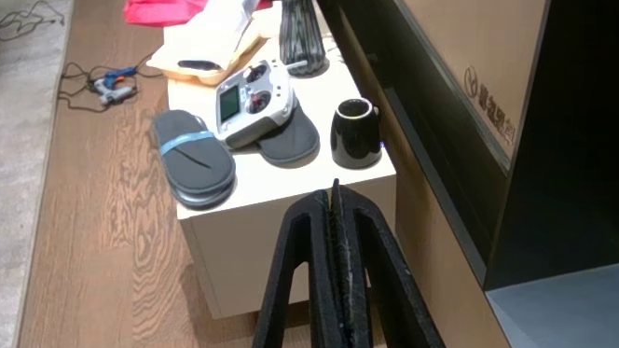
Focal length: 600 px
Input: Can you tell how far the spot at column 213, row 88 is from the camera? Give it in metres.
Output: Around 1.25 meters.
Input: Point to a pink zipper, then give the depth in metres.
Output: The camera can't see the pink zipper from here.
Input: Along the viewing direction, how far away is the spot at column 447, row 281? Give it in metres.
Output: Around 1.05 meters.
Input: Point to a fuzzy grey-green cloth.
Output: I can't see the fuzzy grey-green cloth here.
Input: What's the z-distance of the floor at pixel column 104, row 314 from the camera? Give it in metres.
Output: Around 1.34 meters.
